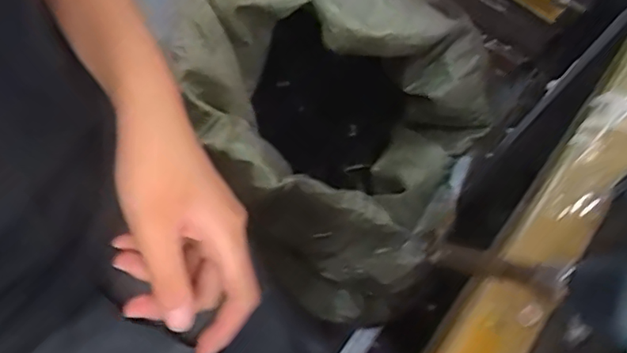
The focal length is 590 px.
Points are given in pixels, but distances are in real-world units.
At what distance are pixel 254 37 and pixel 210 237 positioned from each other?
13.95 inches

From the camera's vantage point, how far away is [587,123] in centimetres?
24.6

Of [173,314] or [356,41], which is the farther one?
[356,41]

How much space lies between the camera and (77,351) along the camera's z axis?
1.274ft

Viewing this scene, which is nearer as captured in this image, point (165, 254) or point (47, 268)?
point (165, 254)

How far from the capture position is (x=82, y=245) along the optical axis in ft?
1.331

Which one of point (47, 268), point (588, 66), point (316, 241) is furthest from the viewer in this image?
point (316, 241)

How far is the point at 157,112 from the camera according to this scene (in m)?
0.291

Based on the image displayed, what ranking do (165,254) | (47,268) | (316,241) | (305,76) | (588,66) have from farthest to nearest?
1. (305,76)
2. (316,241)
3. (588,66)
4. (47,268)
5. (165,254)

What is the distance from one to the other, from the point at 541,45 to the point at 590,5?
5.85 inches

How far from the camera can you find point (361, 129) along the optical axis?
774mm

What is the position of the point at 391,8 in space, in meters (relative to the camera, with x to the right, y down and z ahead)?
(0.078, -0.170, 0.596)

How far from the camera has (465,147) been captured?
0.704 metres

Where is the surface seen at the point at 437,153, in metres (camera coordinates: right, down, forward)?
(0.134, -0.025, 0.647)

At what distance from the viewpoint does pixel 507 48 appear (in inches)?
41.21

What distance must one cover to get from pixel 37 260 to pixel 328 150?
1.672ft

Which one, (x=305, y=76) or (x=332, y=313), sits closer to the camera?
(x=332, y=313)

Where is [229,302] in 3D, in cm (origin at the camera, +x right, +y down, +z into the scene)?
(-4.4, 6.6, 30.6)

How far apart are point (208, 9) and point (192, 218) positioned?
1.099 ft

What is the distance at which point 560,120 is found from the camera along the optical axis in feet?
2.046

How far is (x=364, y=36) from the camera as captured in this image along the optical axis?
1.843ft

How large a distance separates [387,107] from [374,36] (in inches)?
6.29

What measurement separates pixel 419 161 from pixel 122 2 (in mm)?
387
